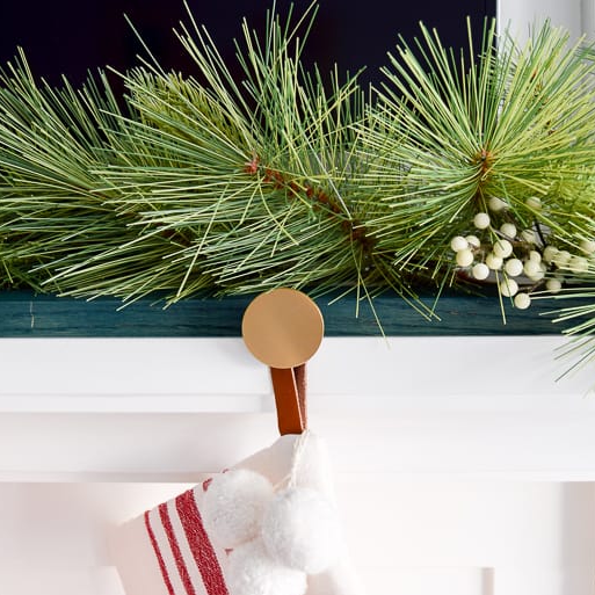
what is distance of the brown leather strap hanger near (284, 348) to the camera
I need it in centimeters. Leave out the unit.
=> 60.6
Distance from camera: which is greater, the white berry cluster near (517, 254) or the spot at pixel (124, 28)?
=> spot at pixel (124, 28)
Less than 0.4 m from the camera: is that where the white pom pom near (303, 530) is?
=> no
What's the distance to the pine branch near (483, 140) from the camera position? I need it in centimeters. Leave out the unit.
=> 57.8
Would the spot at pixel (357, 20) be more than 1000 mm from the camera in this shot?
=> no
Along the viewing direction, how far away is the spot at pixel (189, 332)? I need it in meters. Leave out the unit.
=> 0.628
